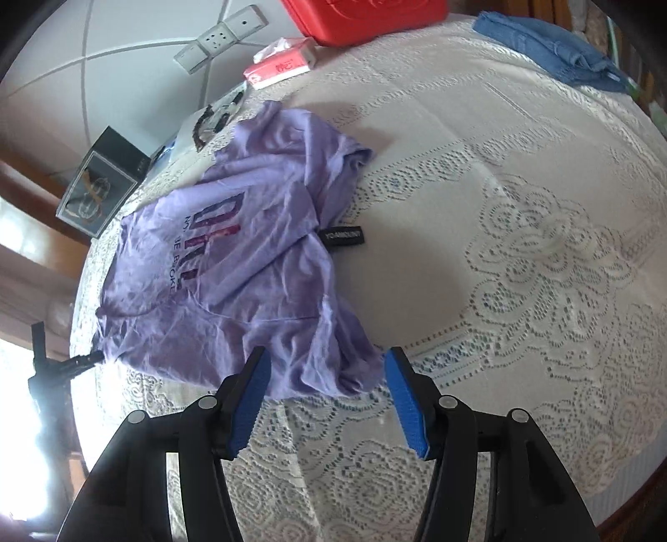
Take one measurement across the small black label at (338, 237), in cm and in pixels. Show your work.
True span ~ 3.2 cm
Edge pixels: (321, 240), (363, 233)
Apparent span = sqrt((363 - 321)**2 + (240 - 233)**2) = 43 px
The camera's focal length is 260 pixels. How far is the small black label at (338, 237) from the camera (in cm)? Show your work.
Distance = focal length * true span / apparent span = 260 * 3.2 / 43 = 19.3 cm
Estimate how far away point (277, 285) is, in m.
0.194
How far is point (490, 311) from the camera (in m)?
0.140
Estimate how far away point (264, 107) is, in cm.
30.7
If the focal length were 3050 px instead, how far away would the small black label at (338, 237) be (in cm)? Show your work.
Distance = focal length * true span / apparent span = 3050 * 3.2 / 43 = 227.0 cm
